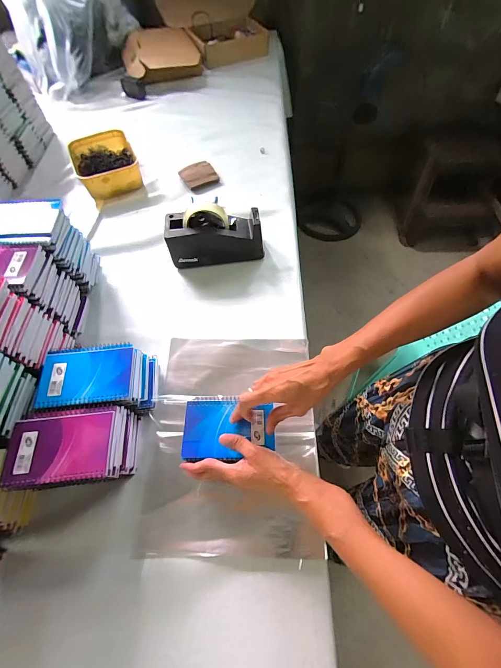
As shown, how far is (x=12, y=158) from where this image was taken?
84.2cm

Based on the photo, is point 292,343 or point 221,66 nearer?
point 292,343

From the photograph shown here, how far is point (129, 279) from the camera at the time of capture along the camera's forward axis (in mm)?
673

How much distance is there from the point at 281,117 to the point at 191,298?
2.604 ft

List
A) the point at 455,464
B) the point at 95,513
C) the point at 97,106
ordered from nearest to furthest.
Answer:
the point at 455,464
the point at 95,513
the point at 97,106

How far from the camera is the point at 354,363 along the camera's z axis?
35.8 centimetres

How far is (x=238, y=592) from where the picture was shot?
38.4 cm

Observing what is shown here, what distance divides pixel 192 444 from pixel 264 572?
19.1cm

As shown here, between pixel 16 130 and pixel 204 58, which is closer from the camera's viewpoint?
pixel 16 130

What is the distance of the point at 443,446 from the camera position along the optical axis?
0.293m

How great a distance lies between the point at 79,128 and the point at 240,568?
1565mm

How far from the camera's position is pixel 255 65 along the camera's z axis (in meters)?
1.207

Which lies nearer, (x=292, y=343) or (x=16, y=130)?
(x=292, y=343)

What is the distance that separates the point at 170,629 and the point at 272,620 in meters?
0.127

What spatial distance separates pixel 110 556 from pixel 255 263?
1.867 ft

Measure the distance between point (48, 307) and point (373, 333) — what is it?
519mm

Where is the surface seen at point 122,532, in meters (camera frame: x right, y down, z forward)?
(-0.180, 0.281, 0.416)

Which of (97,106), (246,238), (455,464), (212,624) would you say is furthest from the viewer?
(97,106)

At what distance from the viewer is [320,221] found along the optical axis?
1.919 meters

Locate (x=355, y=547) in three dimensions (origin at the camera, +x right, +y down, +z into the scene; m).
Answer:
(0.105, 0.215, 0.296)

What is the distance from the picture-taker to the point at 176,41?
1.152m

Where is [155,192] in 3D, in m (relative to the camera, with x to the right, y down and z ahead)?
(-0.262, -0.391, 0.814)

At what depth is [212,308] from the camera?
24.28 inches
